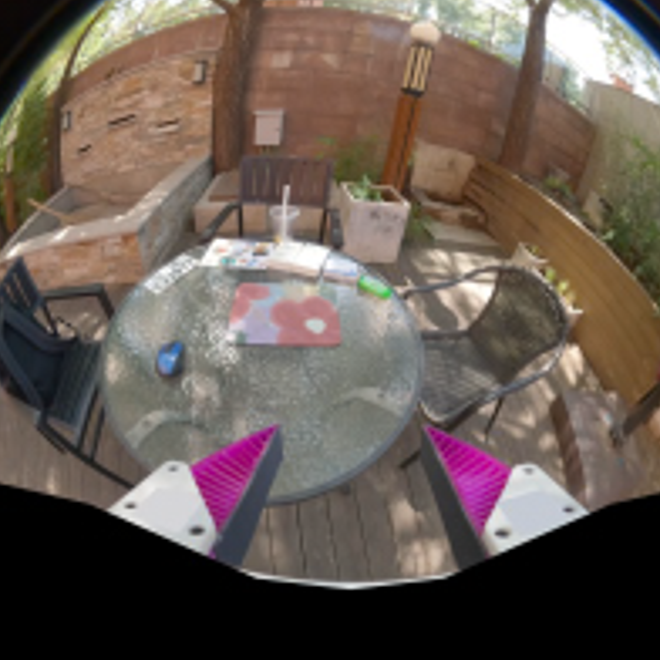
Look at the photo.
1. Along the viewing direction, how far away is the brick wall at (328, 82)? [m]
2.43 m
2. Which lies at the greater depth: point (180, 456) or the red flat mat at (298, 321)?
the red flat mat at (298, 321)
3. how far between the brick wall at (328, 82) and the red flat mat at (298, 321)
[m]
3.27 m
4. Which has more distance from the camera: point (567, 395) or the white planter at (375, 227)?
the white planter at (375, 227)
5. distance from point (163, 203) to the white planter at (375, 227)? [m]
1.62 m
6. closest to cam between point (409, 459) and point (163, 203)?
point (409, 459)
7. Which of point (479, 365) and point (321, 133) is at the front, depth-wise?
point (479, 365)
